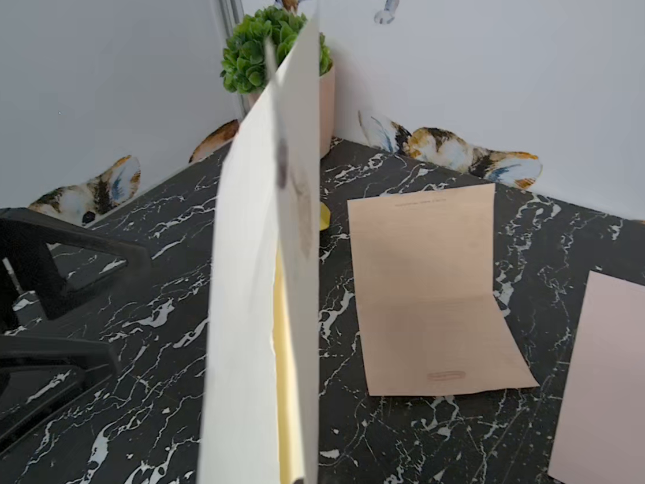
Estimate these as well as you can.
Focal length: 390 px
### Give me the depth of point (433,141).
60.5 cm

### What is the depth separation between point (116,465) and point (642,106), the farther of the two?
12.4 cm

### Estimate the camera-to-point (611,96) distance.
44.0 cm

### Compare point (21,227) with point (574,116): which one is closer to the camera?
point (21,227)

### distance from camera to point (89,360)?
14.2 cm

